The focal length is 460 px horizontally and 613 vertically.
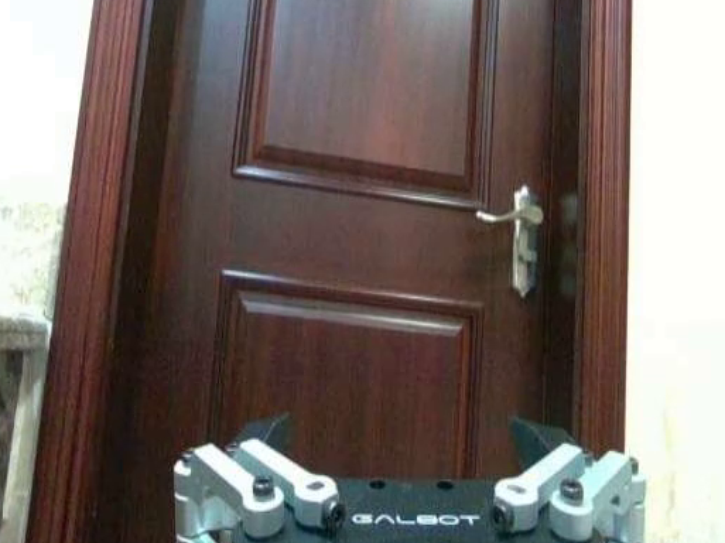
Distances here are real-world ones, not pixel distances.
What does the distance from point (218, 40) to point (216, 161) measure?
0.536ft

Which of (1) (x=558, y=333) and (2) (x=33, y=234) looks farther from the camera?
(1) (x=558, y=333)

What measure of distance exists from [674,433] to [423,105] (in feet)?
1.894

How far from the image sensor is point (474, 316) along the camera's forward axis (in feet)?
2.610

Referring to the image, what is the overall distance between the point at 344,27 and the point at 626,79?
0.484m

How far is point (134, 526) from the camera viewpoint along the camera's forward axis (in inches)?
28.21

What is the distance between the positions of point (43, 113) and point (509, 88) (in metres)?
0.757

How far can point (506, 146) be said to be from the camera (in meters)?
0.829

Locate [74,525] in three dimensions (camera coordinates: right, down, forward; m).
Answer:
(-0.378, 0.250, 0.611)

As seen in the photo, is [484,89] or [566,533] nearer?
[566,533]

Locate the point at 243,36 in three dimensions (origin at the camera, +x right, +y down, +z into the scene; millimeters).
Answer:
(-207, -310, 811)

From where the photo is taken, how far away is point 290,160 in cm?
79.9

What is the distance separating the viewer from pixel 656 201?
2.410ft

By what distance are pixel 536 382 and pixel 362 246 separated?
35.0 centimetres

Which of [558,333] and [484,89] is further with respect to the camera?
[484,89]

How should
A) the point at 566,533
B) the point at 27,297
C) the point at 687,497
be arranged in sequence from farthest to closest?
the point at 687,497, the point at 27,297, the point at 566,533

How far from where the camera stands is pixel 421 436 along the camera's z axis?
0.770m

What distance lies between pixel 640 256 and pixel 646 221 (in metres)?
0.046

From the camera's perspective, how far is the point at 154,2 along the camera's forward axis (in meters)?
0.721

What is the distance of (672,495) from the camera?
0.686 meters

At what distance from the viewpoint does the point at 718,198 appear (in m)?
0.742

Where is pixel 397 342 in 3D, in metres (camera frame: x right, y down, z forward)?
(0.061, 0.091, 0.783)

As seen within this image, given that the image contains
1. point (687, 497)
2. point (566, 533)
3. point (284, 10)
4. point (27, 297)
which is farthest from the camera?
point (284, 10)
